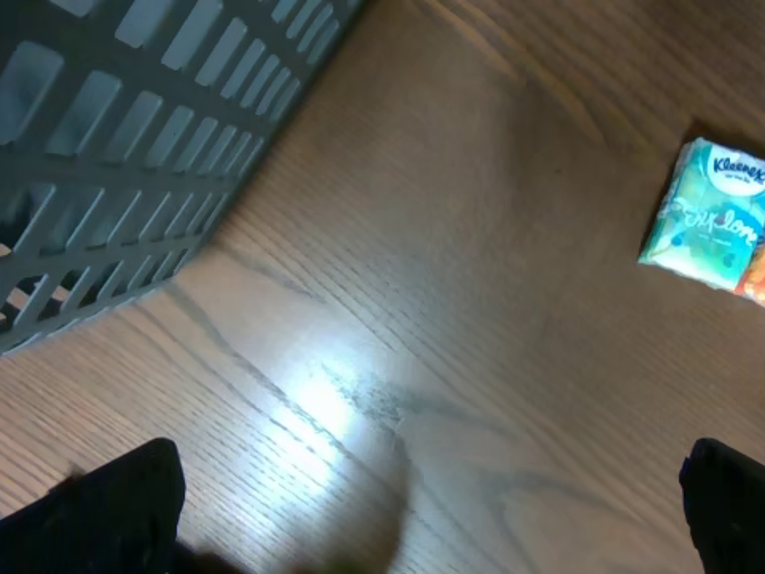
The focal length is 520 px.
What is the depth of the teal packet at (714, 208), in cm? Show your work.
Physical size ≈ 7.3 cm
Edge pixels: (690, 277), (736, 151)
Size in pixels = sqrt((736 - 690)^2 + (277 - 151)^2) = 134 px
Depth = focal length * physical size / size in pixels = 520 * 7.3 / 134 = 28.3 cm
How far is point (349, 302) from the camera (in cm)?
33.3
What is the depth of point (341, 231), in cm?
32.9
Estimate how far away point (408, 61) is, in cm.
31.5
